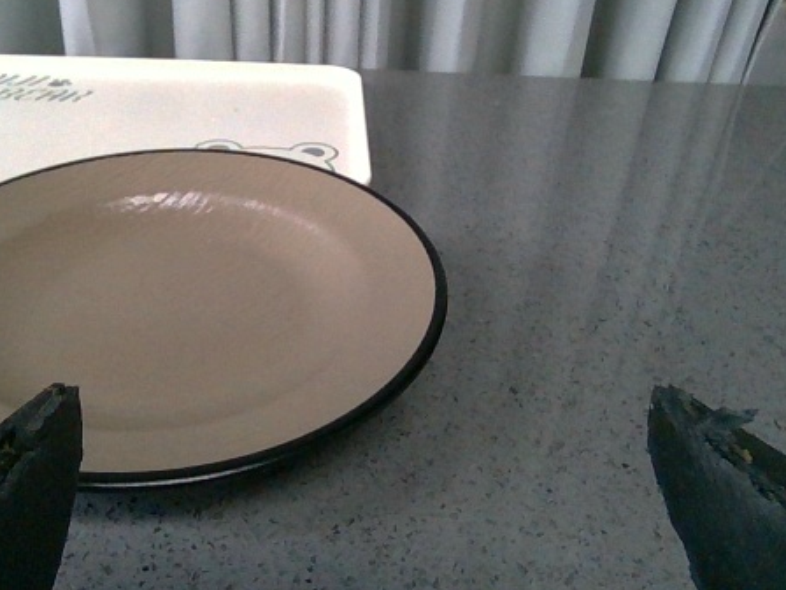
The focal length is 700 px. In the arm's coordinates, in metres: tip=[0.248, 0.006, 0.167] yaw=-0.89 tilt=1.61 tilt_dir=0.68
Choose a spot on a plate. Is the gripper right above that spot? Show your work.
Plate: pixel (232, 302)
Going straight down, the gripper lands: below the image
Gap right in the image: about -0.037 m
Gap up in the image: about 0.179 m
Image right, in the arm's axes = (cos(yaw), sin(yaw)) = (cos(-0.89), sin(-0.89)) = (0.629, -0.777)
Image up, in the arm's axes = (-sin(yaw), cos(yaw)) = (0.777, 0.629)
Move = gap right * image right + gap up * image up = -0.037 * (0.629, -0.777) + 0.179 * (0.777, 0.629) = (0.116, 0.141) m
Goal = tip + move = (0.248, 0.006) + (0.116, 0.141) = (0.364, 0.147) m
Distance to move = sqrt(0.116^2 + 0.141^2) = 0.183 m
Lined up (within 0.02 m)? 0.183 >= 0.02, so no
